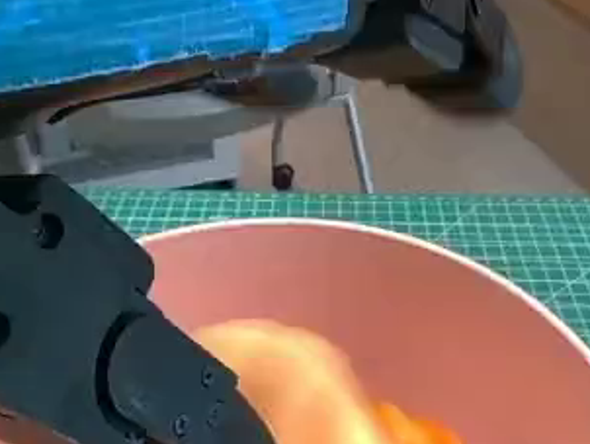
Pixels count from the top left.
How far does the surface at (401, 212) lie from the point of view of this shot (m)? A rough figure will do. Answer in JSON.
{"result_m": 0.45}
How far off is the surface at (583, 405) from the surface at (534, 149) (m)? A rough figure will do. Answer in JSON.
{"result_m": 1.71}
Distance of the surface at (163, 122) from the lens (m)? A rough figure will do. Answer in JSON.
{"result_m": 1.06}
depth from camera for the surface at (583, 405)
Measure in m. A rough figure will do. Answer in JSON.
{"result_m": 0.22}
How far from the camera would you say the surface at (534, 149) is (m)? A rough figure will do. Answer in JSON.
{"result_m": 1.83}
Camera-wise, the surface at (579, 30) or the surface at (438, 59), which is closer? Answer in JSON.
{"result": "surface at (438, 59)"}
